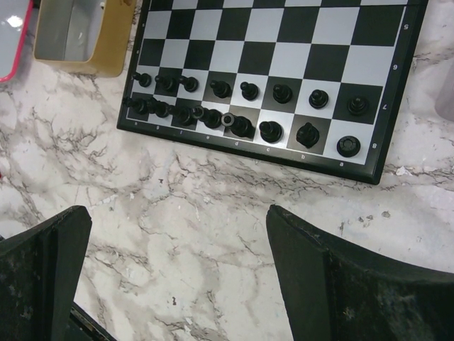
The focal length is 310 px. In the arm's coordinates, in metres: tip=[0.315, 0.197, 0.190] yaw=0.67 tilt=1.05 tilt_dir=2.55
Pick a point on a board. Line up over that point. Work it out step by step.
Board: at (333, 46)
Going straight down, the gripper lands at: (267, 207)
Gap right in the image ≈ 0.068 m
Gap up in the image ≈ 0.137 m
Image right, in the arm's axes = (cos(yaw), sin(yaw)) = (cos(0.67), sin(0.67)) = (0.784, 0.621)
Image up, in the arm's axes = (-sin(yaw), cos(yaw)) = (-0.621, 0.784)
Move = gap right × image right + gap up × image up = 0.068 × (0.784, 0.621) + 0.137 × (-0.621, 0.784) = (-0.032, 0.150) m
Target = tip + move = (0.315, 0.197) + (-0.032, 0.150) = (0.283, 0.347) m
Distance to move = √((-0.032)² + 0.150²) = 0.153 m
Lined up to begin with (within 0.02 m)? 0.153 ≥ 0.02, so no
